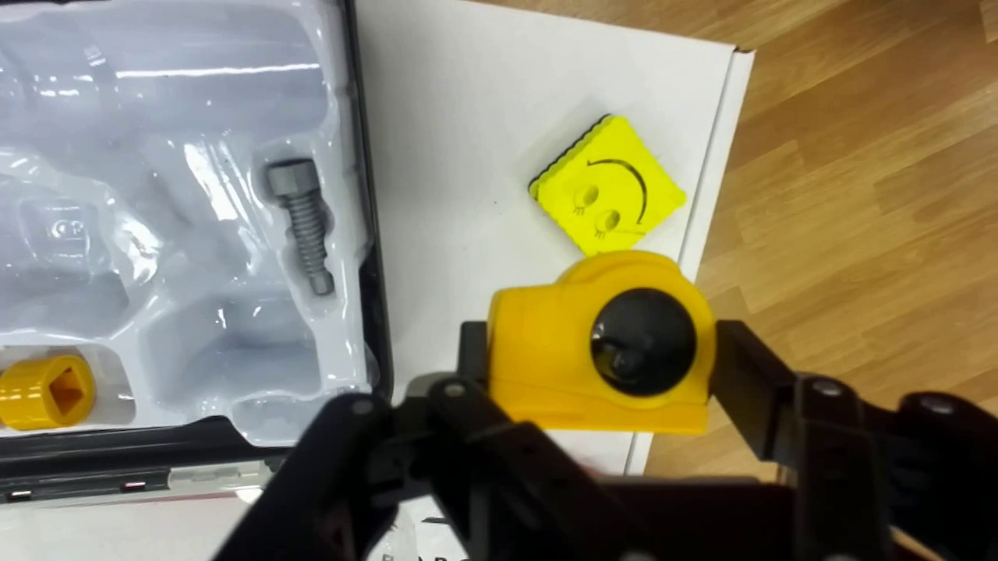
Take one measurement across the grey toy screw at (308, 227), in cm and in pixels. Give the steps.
True size ~ 5.3 cm
Edges: (288, 161), (328, 293)
Apparent size = sqrt((328 - 288)**2 + (293 - 161)**2) = 138 px
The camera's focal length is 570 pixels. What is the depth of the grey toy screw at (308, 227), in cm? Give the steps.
Depth = focal length * true size / apparent size = 570 * 5.3 / 138 = 21.9 cm
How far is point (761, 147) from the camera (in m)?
0.386
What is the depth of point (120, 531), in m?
0.309
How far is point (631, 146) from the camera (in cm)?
24.5
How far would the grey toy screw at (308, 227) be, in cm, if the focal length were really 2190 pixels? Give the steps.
Depth = focal length * true size / apparent size = 2190 * 5.3 / 138 = 84.1 cm
